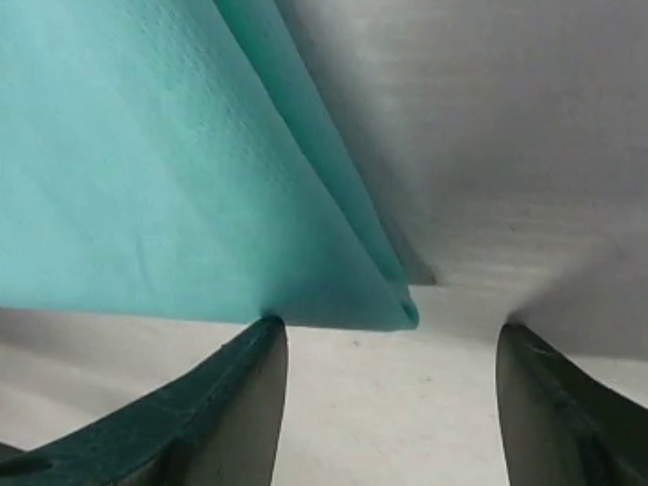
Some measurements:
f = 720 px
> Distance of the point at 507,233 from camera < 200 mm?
Yes
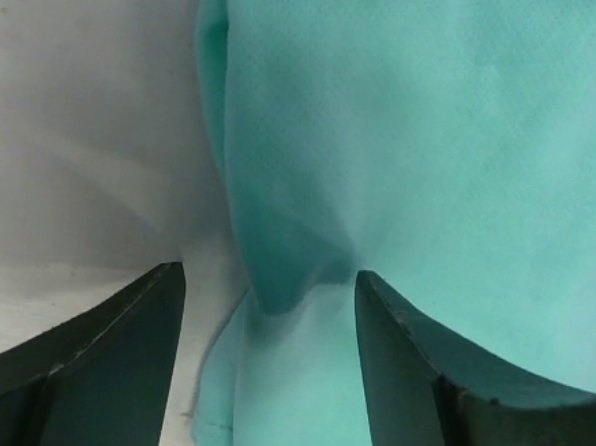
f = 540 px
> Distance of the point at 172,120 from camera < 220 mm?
Yes
